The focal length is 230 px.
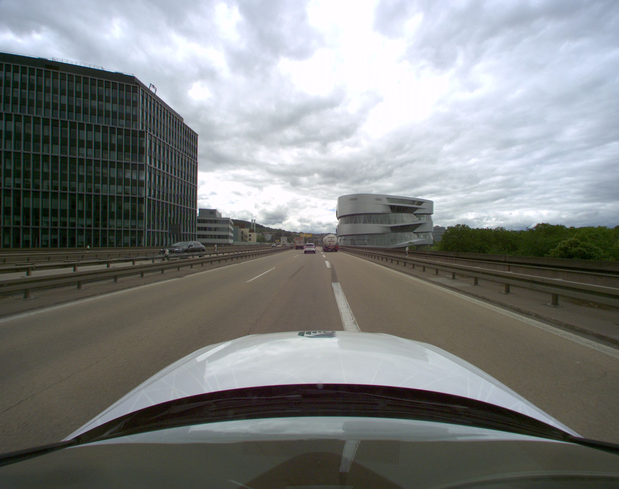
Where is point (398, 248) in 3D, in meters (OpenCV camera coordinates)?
(6.84, 0.42, 18.66)

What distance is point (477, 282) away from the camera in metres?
7.96

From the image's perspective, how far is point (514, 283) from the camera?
5.97 m

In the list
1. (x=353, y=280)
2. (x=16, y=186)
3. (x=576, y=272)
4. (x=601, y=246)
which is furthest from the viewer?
(x=16, y=186)

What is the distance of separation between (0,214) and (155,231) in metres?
29.5

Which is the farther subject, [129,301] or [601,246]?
[601,246]

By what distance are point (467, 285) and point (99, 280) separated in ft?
44.4

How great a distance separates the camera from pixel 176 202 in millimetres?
72420

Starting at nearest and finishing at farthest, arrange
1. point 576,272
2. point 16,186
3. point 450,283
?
point 576,272, point 450,283, point 16,186

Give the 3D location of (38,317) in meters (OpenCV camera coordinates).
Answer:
(-6.04, 1.62, 5.07)

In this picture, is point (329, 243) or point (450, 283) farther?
point (329, 243)

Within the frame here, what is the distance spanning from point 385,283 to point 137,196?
70611 millimetres

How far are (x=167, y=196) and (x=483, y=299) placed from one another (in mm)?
79233

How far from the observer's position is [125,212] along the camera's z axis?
58618 mm

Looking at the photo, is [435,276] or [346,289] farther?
[435,276]

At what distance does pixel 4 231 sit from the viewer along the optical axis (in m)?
52.2

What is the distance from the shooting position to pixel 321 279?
10.1 metres

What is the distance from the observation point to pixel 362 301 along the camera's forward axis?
6.31 meters

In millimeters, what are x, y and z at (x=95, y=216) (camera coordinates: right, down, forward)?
(-53455, -6409, 56659)

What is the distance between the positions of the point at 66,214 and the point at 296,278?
2895 inches

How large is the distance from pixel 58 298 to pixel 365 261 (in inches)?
715

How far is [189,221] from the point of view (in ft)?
259

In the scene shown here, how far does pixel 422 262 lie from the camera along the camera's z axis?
1141 cm
